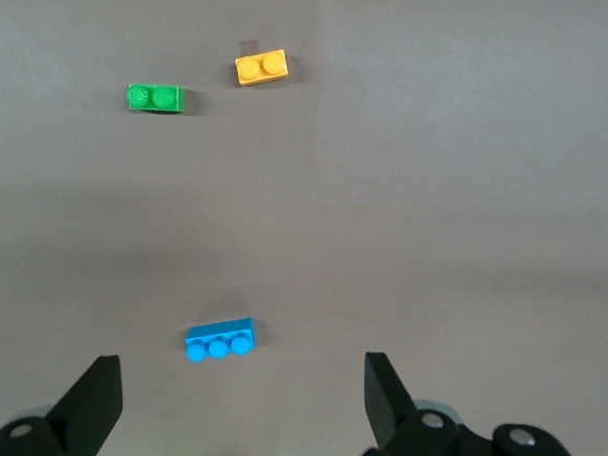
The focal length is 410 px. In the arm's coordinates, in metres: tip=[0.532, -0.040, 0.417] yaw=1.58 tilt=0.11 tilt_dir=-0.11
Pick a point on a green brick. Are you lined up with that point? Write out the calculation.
Green brick: at (146, 97)
Where the gripper would land: (267, 189)
Offset right in the picture ≈ -0.147 m
Offset up in the picture ≈ 0.127 m
Picture right, in the arm's axes = (cos(yaw), sin(yaw)) = (cos(1.58), sin(1.58)) = (-0.009, 1.000)
Picture up, in the arm's axes = (-sin(yaw), cos(yaw)) = (-1.000, -0.009)
Move = offset right · picture right + offset up · picture up = -0.147 · (-0.009, 1.000) + 0.127 · (-1.000, -0.009) = (-0.126, -0.148) m
Target = tip + move = (0.532, -0.040) + (-0.126, -0.148) = (0.406, -0.188) m
Distance to move = √((-0.126)² + (-0.148)²) = 0.194 m
Lined up (within 0.02 m)? 0.194 ≥ 0.02, so no
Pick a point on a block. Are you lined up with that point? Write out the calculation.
Block: at (217, 339)
Where the gripper would land: (267, 189)
Offset right in the picture ≈ -0.076 m
Offset up in the picture ≈ -0.209 m
Picture right, in the arm's axes = (cos(yaw), sin(yaw)) = (cos(1.58), sin(1.58)) = (-0.009, 1.000)
Picture up, in the arm's axes = (-sin(yaw), cos(yaw)) = (-1.000, -0.009)
Move = offset right · picture right + offset up · picture up = -0.076 · (-0.009, 1.000) + (-0.209) · (-1.000, -0.009) = (0.210, -0.074) m
Target = tip + move = (0.532, -0.040) + (0.210, -0.074) = (0.742, -0.114) m
Distance to move = √(0.210² + (-0.074)²) = 0.223 m
Lined up (within 0.02 m)? 0.223 ≥ 0.02, so no
